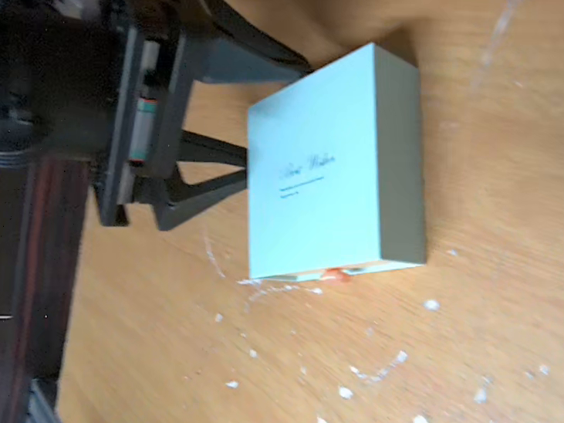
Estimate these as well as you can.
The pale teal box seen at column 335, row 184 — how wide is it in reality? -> 91 millimeters
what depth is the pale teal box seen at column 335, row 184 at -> 238 millimeters
